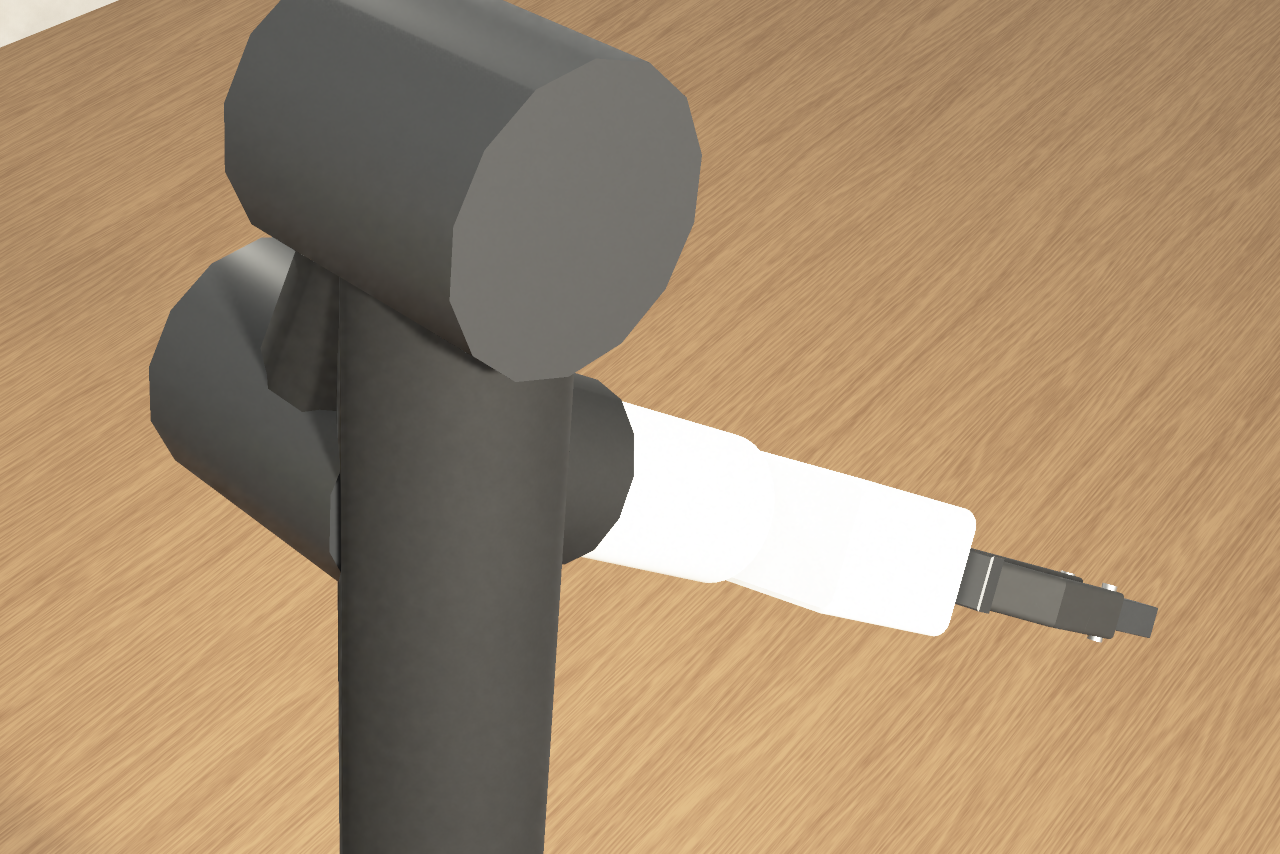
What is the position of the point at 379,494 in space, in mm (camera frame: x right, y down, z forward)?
(-52, 14, 395)

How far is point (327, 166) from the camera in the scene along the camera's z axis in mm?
358

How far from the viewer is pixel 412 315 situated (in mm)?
362

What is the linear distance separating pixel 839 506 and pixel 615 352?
1.977m

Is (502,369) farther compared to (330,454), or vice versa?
(330,454)

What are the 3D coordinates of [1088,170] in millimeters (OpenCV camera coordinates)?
(632, -361, 2762)

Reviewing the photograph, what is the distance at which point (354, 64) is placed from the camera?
35.8cm

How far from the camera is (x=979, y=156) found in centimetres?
280.9

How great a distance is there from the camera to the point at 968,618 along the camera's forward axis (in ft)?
6.795

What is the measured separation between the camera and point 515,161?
1.117 feet

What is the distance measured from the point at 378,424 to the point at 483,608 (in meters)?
0.047

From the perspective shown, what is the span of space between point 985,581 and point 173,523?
6.062ft

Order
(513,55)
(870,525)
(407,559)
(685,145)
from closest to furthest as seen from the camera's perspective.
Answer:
1. (513,55)
2. (685,145)
3. (407,559)
4. (870,525)

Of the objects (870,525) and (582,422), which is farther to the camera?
(870,525)

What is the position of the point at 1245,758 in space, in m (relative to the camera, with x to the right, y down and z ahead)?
(0.586, 0.321, 1.897)

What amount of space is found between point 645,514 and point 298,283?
12.9 cm

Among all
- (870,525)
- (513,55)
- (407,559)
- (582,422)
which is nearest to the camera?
(513,55)

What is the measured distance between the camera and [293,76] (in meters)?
0.365

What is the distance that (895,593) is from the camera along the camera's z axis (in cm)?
52.4

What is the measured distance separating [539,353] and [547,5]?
2.993 m

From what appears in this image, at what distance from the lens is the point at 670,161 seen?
1.215 feet

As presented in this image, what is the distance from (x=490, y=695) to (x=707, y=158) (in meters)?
2.476

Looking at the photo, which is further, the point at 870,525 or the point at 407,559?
the point at 870,525
